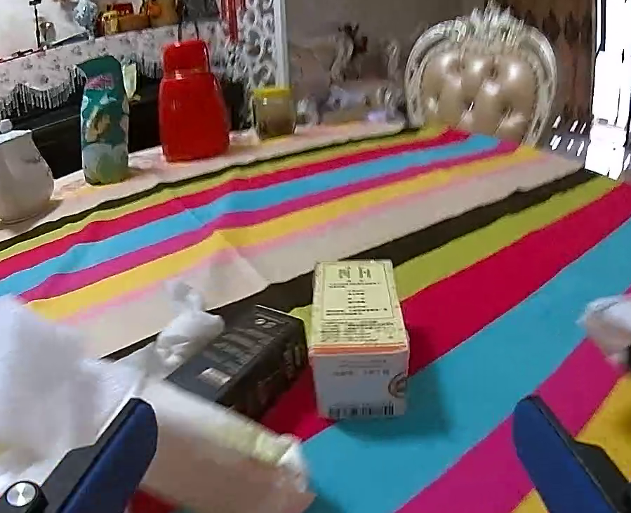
Check whether the distance from the camera to the packet located at 627,327 exceeds 100 mm. True or false?
true
What's the depth to the green canister located at 104,121, in mm?
694 mm
What's the z-distance of the cream carton located at 359,339 from the camera, in mm?
222 mm
Is the camera more than 1100 mm away from the red flask located at 192,111? True or false?
false
